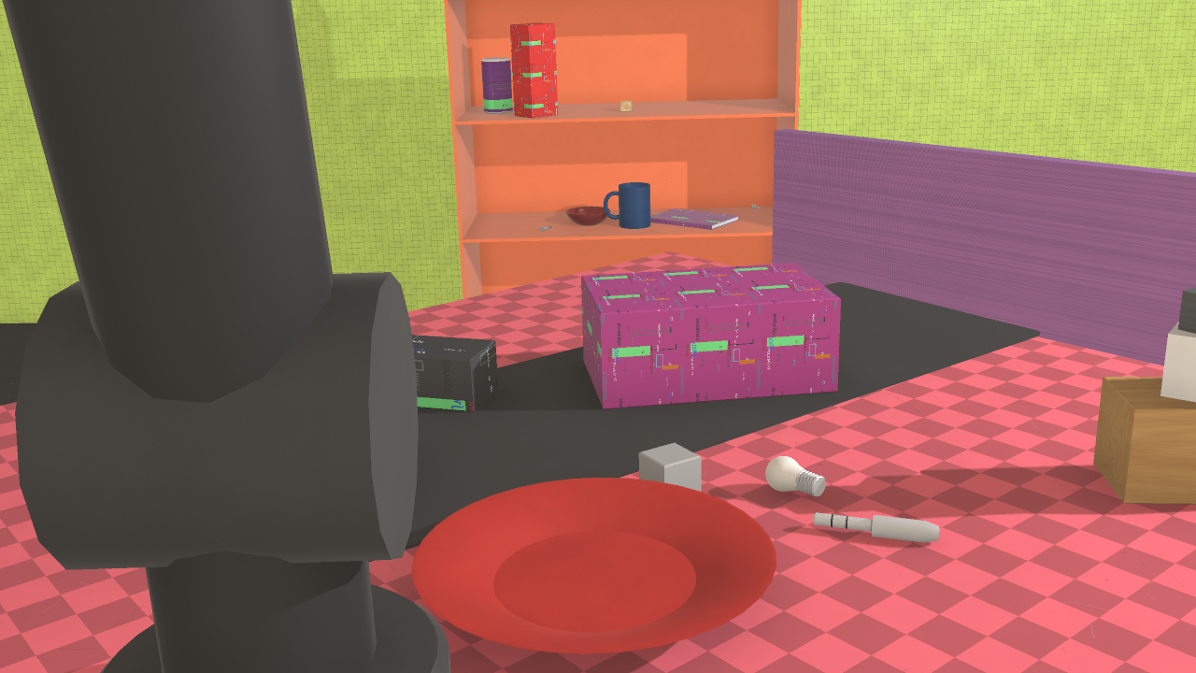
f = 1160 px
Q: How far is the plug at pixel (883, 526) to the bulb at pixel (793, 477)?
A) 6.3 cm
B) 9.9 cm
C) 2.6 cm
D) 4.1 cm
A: A
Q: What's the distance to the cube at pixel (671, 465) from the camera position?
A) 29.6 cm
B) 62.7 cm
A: B
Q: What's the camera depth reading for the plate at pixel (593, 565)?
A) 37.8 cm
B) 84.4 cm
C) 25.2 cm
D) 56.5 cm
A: D
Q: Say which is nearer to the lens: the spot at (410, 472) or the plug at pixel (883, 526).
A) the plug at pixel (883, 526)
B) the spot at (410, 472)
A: B
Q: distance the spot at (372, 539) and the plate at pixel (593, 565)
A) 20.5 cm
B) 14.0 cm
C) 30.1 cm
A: A
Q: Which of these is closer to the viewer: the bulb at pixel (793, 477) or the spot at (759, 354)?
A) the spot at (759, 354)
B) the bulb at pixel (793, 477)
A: B
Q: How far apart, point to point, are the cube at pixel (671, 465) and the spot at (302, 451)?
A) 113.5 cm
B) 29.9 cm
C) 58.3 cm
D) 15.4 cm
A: B
